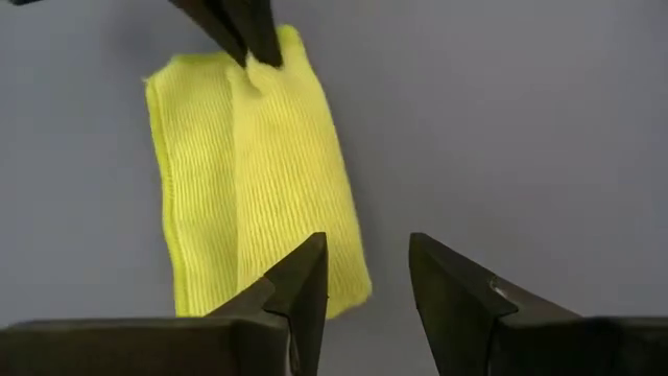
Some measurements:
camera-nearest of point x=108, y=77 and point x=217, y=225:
point x=217, y=225
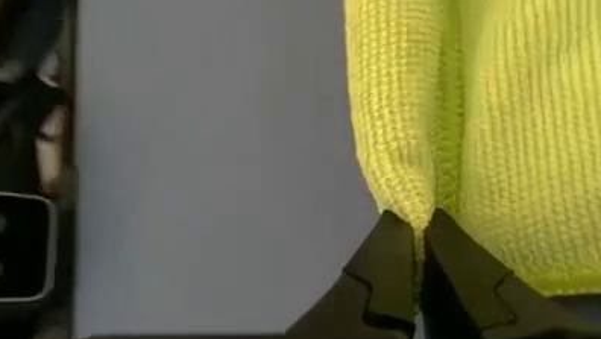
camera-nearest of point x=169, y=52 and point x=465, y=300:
point x=465, y=300
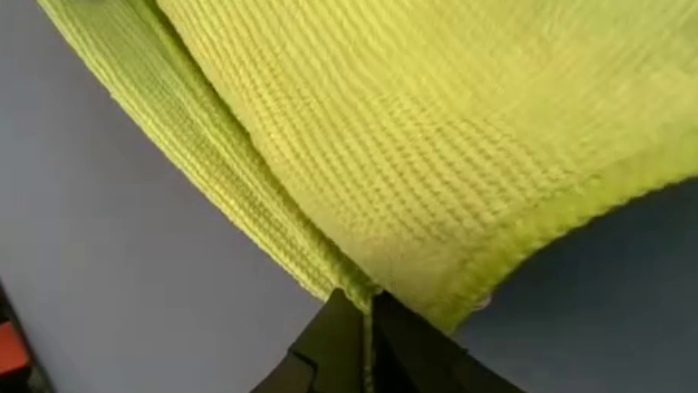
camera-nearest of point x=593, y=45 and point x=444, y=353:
point x=444, y=353
